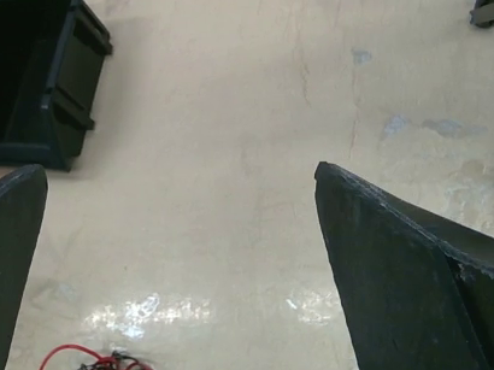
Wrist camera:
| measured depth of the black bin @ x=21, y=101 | 53 cm |
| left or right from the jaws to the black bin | left |
